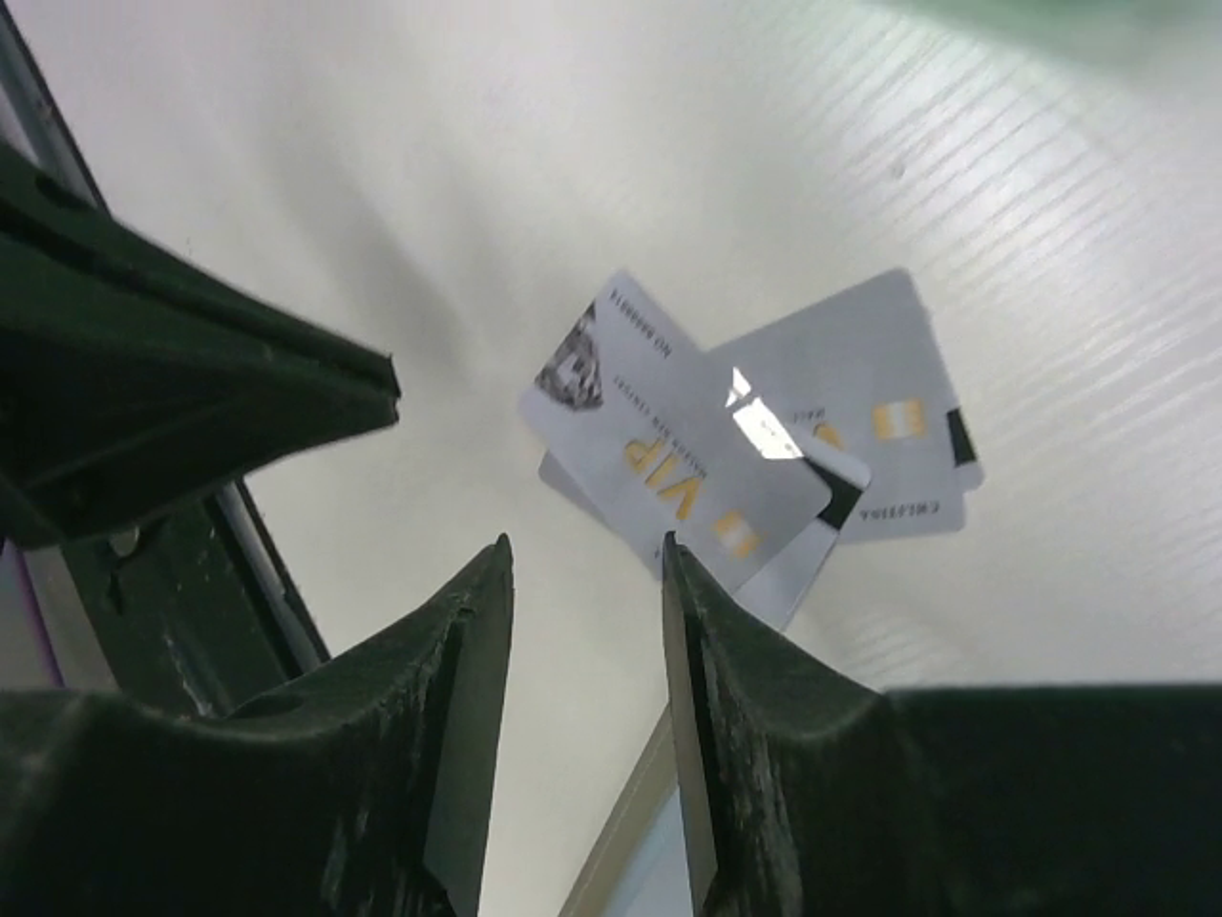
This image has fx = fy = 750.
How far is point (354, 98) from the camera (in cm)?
25.7
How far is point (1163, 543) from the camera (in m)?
0.153
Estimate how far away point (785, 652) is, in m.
0.090
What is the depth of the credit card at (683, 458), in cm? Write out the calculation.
Actual size ≈ 8.8 cm
Edge pixels: (555, 354), (789, 544)
Apparent size = √((789 − 555)² + (544 − 354)²) = 301 px
Distance = focal length × actual size / apparent size = 750 × 8.8 / 301 = 21.9 cm
